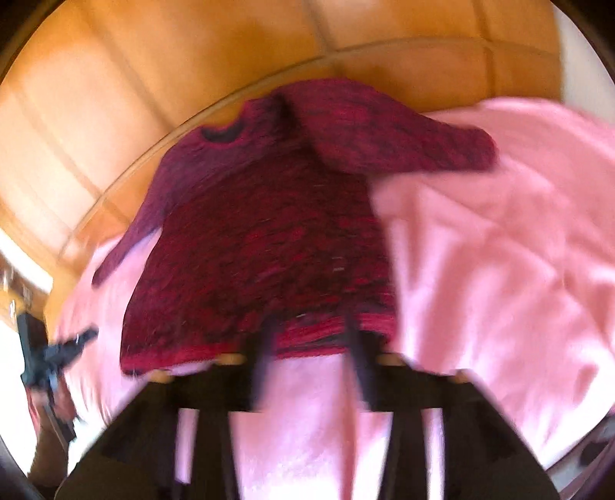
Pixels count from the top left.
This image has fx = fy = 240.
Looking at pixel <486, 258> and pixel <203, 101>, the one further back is pixel <203, 101>.
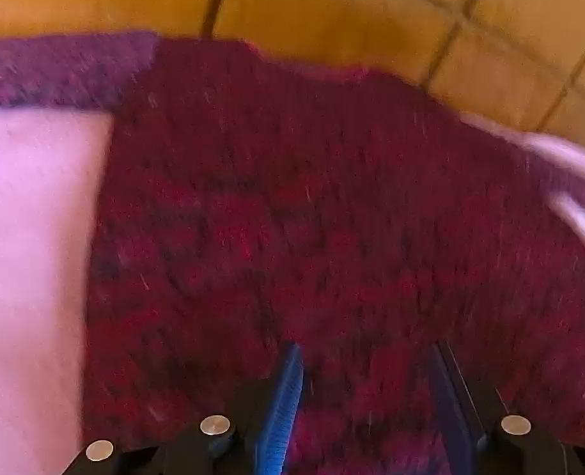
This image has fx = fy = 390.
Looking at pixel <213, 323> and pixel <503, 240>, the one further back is pixel <503, 240>.
